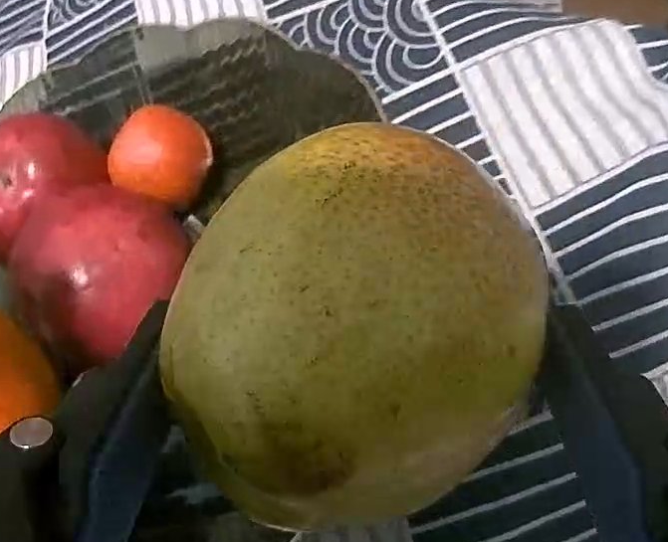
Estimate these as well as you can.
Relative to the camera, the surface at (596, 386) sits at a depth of 9.0 cm.
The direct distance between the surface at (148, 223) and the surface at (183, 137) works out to 5.8 cm.
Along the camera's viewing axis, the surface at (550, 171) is 21.5 cm out.
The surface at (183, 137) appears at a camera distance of 24.3 cm.
